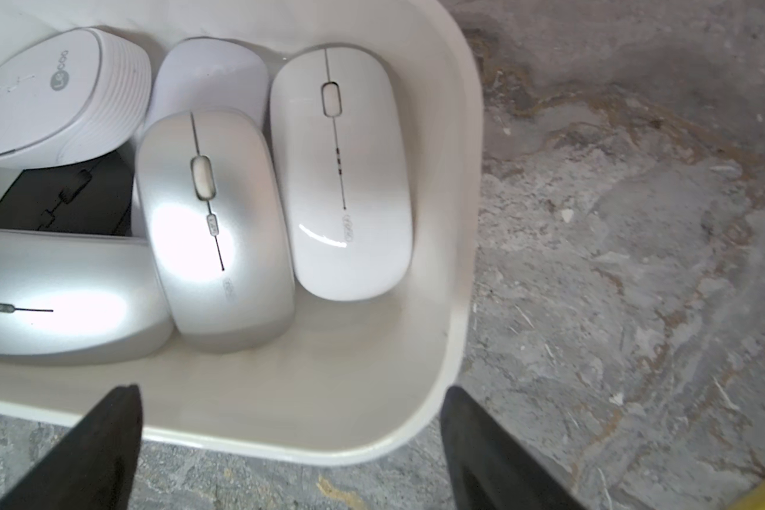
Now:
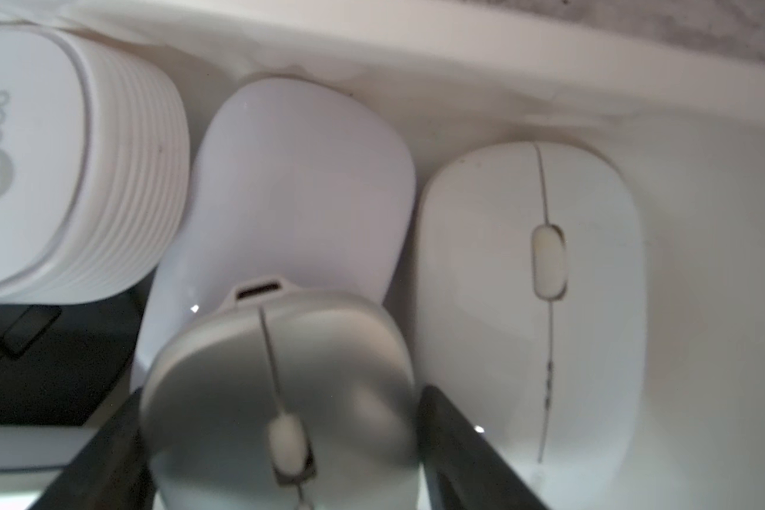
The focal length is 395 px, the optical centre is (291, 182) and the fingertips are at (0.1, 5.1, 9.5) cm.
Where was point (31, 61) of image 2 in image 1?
[77, 39]
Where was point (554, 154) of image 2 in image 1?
[334, 51]
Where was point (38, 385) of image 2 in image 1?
[82, 218]
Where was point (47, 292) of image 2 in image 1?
[82, 137]
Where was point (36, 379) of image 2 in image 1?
[80, 215]
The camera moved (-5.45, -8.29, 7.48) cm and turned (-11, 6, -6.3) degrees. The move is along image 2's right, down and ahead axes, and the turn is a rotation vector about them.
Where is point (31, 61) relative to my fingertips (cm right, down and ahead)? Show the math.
Same point in image 1: (77, 39)
Lens distortion: small, but non-square pixels can throw off triangulation
Depth by eye ≈ 7.6 cm
Right of the camera = (x − centre x) × depth / focal length = (31 − 291) × 7.6 / 395 = -5.0 cm
Down from the camera = (y − centre y) × depth / focal length = (61 − 182) × 7.6 / 395 = -2.3 cm
From the fingertips = (right, down, depth) − fingertips = (-5.0, -2.3, 7.6) − (0.1, 5.1, 9.5) = (-5.1, -7.4, -1.9) cm
Between the fingers? no
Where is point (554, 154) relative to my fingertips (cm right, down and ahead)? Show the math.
Same point in image 1: (334, 51)
Lens distortion: small
With the camera's turn undone = (334, 51) rotated by (11, -6, 6.3) degrees = (314, -35)
Shift in x = 314 − 554 = -240 px
Pixels from centre = 314 − 291 = 23 px
Depth = (focal length × move right − pixels from centre × move ahead) / shift = (395 × (-5.45) − 23 × 7.48) / (-240) = (-2152.75 − 172.04) / (-240) = -2324.79 / (-240) = 9.7 cm
Right of the camera = (x − centre x) × depth / focal length = (554 − 291) × 9.7 / 395 = 6.5 cm
Down from the camera = (y − centre y) × depth / focal length = (154 − 182) × 9.7 / 395 = -0.7 cm
From the fingertips = (right, down, depth) − fingertips = (6.5, -0.7, 9.7) − (0.1, 5.1, 9.5) = (6.4, -5.8, 0.2) cm
Between the fingers? no
